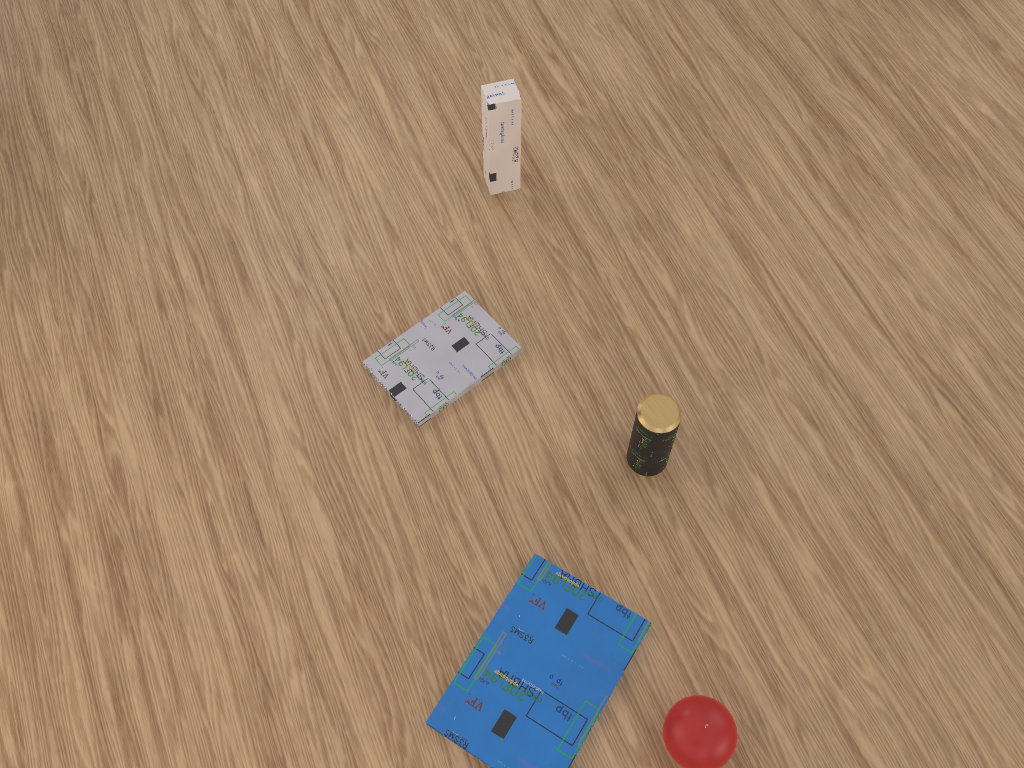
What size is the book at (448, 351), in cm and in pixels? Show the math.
Actual size ≈ 17.9 cm
Edges: (390, 394), (493, 319)
Apparent size = √((493 − 390)² + (394 − 319)²) = 127 px
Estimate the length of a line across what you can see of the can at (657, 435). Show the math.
Actual size ≈ 5.0 cm
Edges: (632, 429), (673, 440)
Apparent size = √((673 − 632)² + (440 − 429)²) = 42 px
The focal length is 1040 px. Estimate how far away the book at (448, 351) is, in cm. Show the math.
Depth = focal length × actual size / apparent size = 1040 × 17.9 / 127 = 146.6 cm
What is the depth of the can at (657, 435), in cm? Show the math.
Depth = focal length × actual size / apparent size = 1040 × 5.0 / 42 = 123.8 cm
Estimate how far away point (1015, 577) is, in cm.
126.7
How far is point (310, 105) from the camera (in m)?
1.642
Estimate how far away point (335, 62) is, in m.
1.688
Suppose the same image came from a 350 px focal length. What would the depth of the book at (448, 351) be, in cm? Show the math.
Depth = focal length × actual size / apparent size = 350 × 17.9 / 127 = 49.3 cm
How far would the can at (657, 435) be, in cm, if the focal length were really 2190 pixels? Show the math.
Depth = focal length × actual size / apparent size = 2190 × 5.0 / 42 = 260.7 cm
